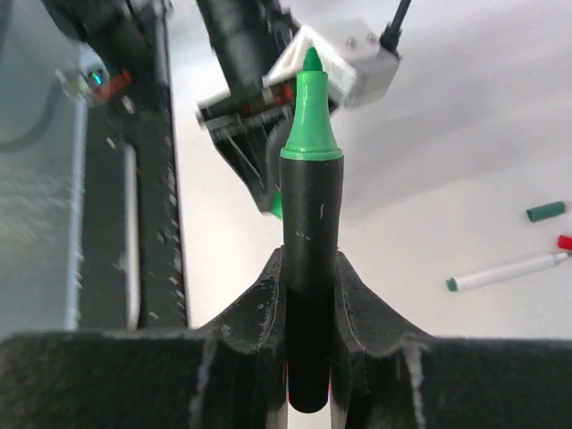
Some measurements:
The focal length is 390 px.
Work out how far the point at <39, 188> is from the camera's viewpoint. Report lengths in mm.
Around 505 millimeters
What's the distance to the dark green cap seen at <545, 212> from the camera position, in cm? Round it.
Around 33 centimeters
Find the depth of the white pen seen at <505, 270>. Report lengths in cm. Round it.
Around 33 centimeters
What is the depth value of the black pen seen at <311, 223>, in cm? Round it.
Around 9 centimeters
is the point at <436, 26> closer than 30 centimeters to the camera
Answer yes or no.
No
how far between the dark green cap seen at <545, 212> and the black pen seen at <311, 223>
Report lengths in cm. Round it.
Around 33 centimeters
